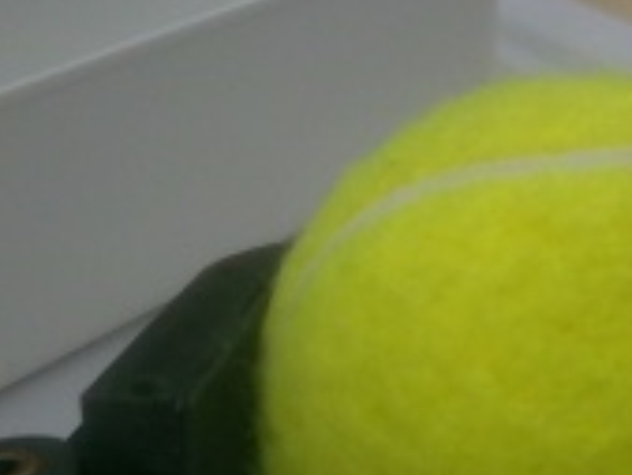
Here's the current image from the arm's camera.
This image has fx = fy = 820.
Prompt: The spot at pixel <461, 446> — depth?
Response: Estimated at 6.3 centimeters.

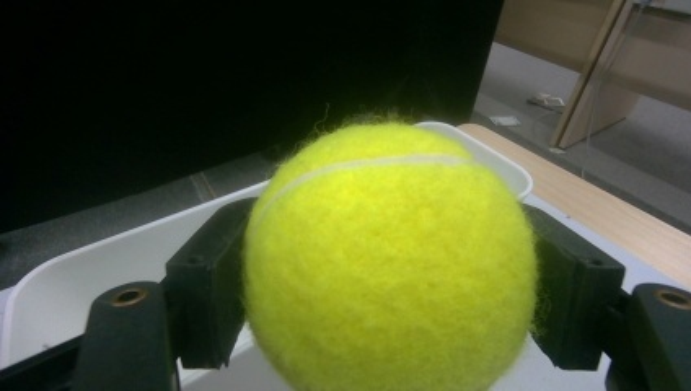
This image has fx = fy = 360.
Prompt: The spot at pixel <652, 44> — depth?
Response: Estimated at 120.6 centimeters.

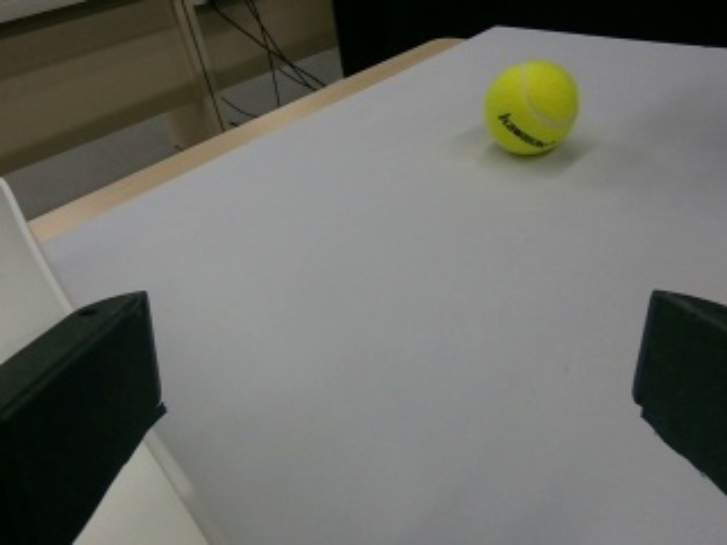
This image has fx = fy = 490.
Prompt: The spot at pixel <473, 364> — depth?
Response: Estimated at 24.1 centimeters.

